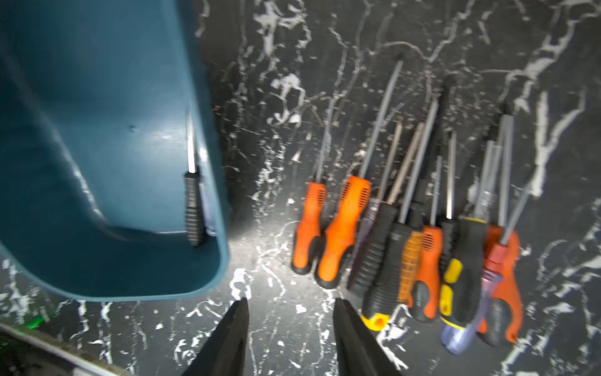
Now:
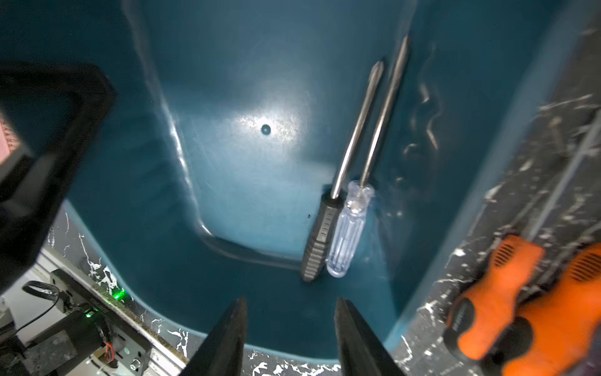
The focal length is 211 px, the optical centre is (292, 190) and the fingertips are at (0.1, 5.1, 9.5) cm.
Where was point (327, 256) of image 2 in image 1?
[203, 220]
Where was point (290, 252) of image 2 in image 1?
[179, 227]
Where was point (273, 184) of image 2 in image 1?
[151, 173]
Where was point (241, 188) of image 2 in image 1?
[127, 179]
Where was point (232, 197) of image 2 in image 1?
[121, 188]
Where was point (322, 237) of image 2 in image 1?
[192, 203]
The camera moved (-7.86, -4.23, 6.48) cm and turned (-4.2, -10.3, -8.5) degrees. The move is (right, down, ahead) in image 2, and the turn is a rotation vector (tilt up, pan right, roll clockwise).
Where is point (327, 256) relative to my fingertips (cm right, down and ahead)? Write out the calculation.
Match in image 1: (203, 220)
Lens distortion: small
Without the rotation = (203, 220) rotated by (4.2, 10.3, 8.5) degrees = (243, 193)
Disparity in x = 243 - 327 = -84 px
Pixels from centre = 243 - 292 = -49 px
Depth = (focal length · move right - pixels from centre · move ahead) / disparity = (211 · (-7.86) - (-49) · 6.48) / (-84) = (-1658.46 - (-317.52)) / (-84) = -1340.94 / (-84) = 16.0 cm
Right of the camera ≈ 2.6 cm
Down from the camera ≈ 4.7 cm
From the fingertips = (right, down, depth) - fingertips = (2.6, 4.7, 16.0) - (0.1, 5.1, 9.5) = (2.5, -0.4, 6.5) cm
Is that point where the fingertips would close? no
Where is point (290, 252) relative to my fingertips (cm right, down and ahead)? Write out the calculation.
Match in image 1: (179, 227)
Lens distortion: small
Without the rotation = (179, 227) rotated by (4.2, 10.3, 8.5) degrees = (222, 196)
Disparity in x = 222 - 290 = -68 px
Pixels from centre = 222 - 292 = -70 px
Depth = (focal length · move right - pixels from centre · move ahead) / disparity = (211 · (-7.86) - (-70) · 6.48) / (-68) = (-1658.46 - (-453.6)) / (-68) = -1204.86 / (-68) = 17.7 cm
Right of the camera ≈ -0.2 cm
Down from the camera ≈ 4.9 cm
From the fingertips = (right, down, depth) - fingertips = (-0.2, 4.9, 17.7) - (0.1, 5.1, 9.5) = (-0.3, -0.2, 8.2) cm
Is that point where the fingertips would close? no
